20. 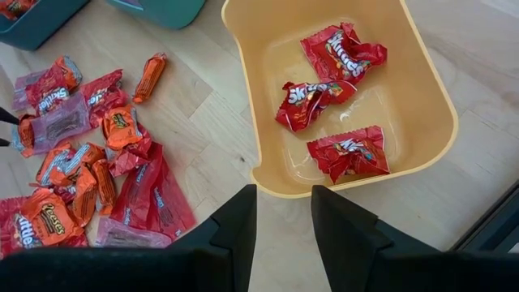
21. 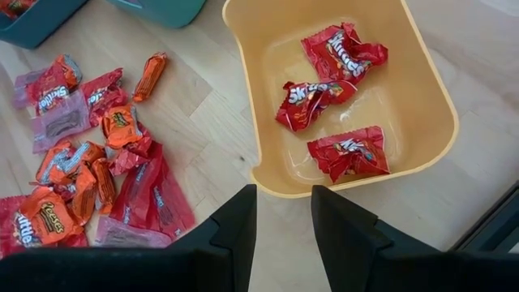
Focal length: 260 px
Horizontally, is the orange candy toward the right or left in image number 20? left
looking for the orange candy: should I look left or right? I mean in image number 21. left
